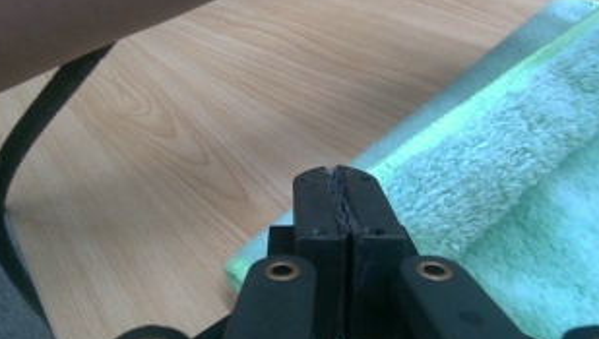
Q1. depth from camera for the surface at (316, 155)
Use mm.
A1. It's 221 mm away.

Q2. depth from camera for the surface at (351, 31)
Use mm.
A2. It's 314 mm away.

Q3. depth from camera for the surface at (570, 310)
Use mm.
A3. It's 142 mm away.

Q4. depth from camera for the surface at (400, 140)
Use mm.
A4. It's 218 mm away.

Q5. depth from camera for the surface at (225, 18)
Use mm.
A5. It's 374 mm away.

